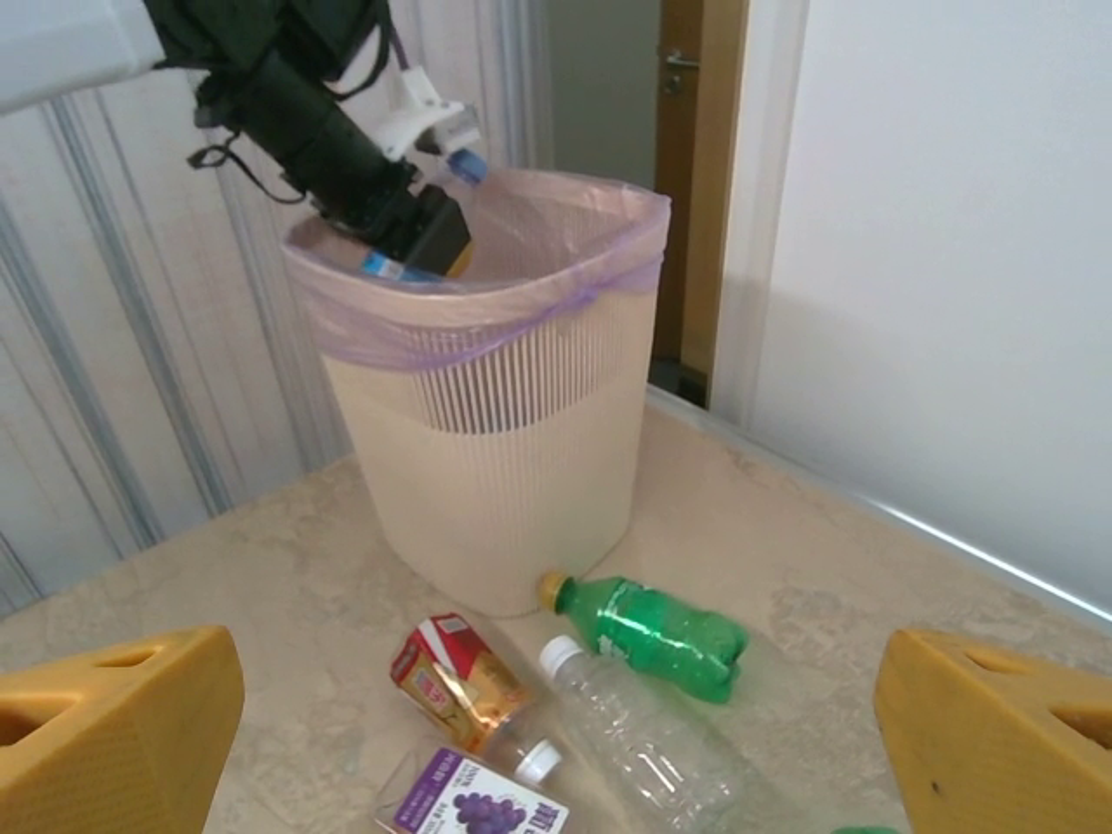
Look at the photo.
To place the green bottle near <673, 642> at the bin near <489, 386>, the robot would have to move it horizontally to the left in the image.
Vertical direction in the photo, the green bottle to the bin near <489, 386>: up.
